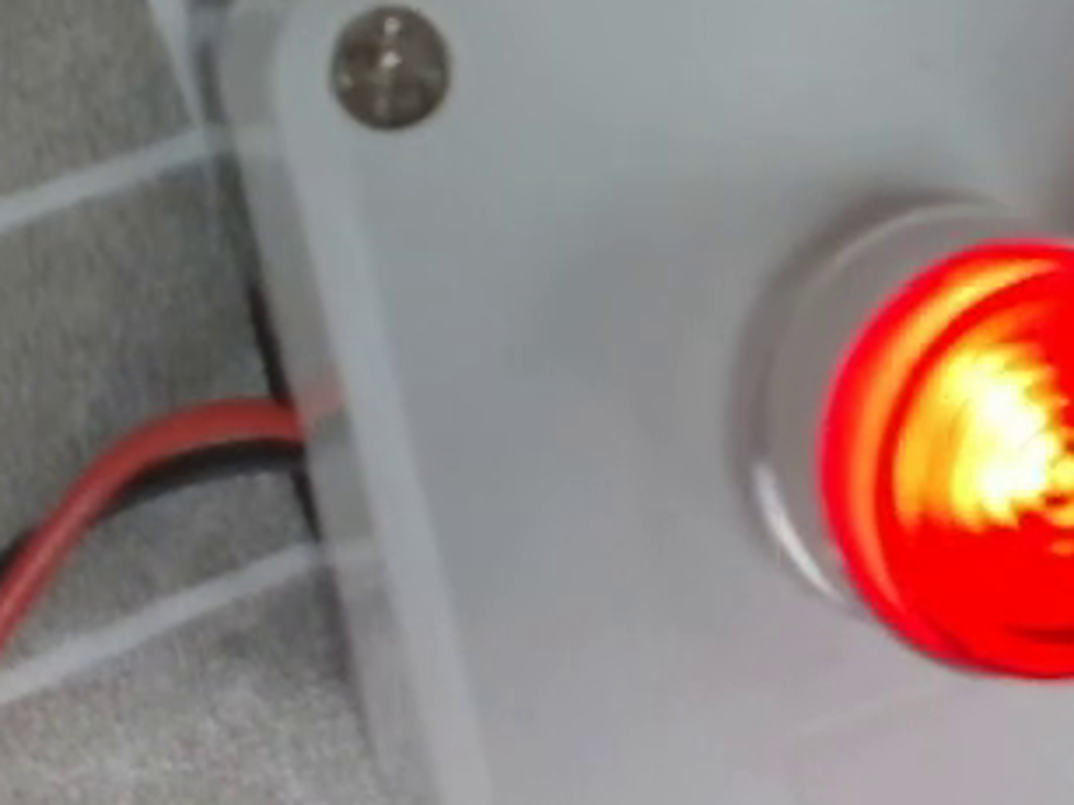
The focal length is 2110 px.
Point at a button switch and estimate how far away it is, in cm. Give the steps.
Location: (1033, 456)
Opposite edges: (944, 654), (1061, 244)
Apparent size = √((1061 - 944)² + (654 - 244)²) = 426 px
True size ≈ 2.3 cm
Distance = focal length × true size / apparent size = 2110 × 2.3 / 426 = 11.4 cm
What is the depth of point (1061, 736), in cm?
13.5
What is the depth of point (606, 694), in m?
0.127
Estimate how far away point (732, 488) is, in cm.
12.7
